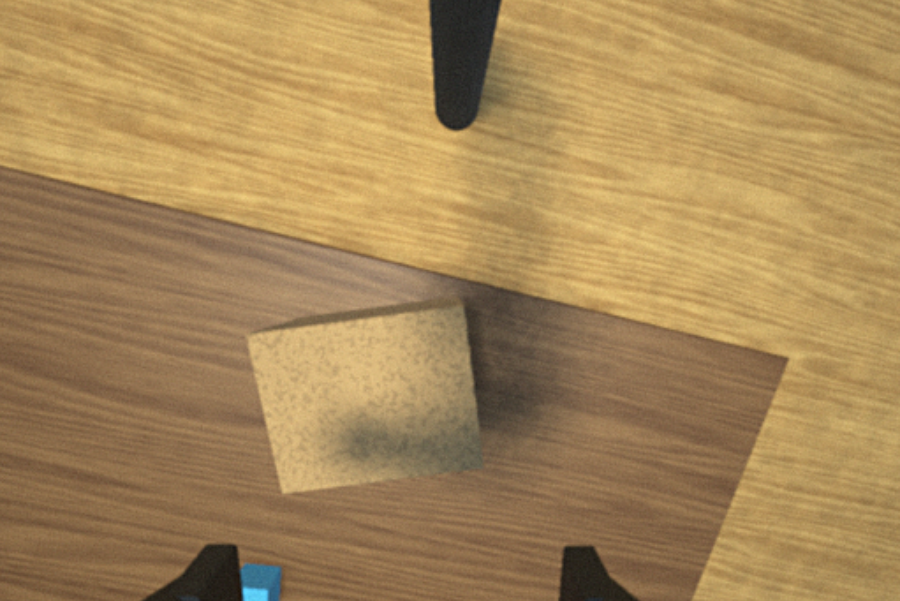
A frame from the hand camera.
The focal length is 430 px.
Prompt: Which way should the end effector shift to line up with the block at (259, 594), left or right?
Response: Left

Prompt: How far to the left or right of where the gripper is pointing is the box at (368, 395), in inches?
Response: Left: 1.3 inches

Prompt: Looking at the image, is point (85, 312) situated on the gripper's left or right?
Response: Left

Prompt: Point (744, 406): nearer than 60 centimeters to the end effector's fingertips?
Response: Yes

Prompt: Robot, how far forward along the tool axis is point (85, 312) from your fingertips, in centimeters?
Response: 23.7 centimeters

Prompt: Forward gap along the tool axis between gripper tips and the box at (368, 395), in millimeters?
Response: 139 millimeters

